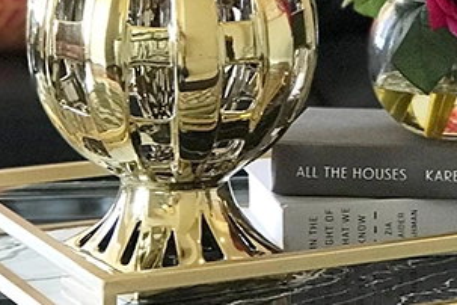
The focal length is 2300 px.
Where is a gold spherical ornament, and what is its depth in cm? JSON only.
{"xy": [172, 58], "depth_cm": 132.8}
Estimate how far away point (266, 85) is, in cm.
135.6
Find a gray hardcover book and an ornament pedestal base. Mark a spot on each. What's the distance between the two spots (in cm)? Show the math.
Gray hardcover book: at (415, 216), depth ≈ 142.7 cm
Ornament pedestal base: at (171, 230), depth ≈ 138.0 cm
Difference across the image ≈ 15.0 cm
Depth difference = 142.7 - 138.0 = 4.7 cm
Distance = √(difference across the image² + depth difference²) = √(15.0² + 4.7²) = 15.7 cm
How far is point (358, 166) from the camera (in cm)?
144.0
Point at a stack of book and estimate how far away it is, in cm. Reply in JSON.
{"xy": [432, 180], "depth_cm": 143.3}
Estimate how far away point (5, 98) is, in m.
2.067
